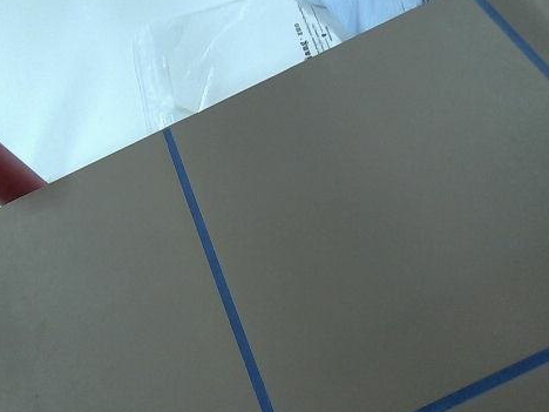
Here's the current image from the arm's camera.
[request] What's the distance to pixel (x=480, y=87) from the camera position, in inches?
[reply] 22.7
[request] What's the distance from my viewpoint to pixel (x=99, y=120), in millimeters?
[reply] 776
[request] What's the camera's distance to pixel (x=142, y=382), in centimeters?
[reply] 51.7
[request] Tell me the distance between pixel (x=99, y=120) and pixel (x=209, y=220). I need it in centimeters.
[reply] 30.2
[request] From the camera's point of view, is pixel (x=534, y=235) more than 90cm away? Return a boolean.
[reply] False
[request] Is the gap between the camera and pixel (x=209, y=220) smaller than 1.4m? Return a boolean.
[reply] True
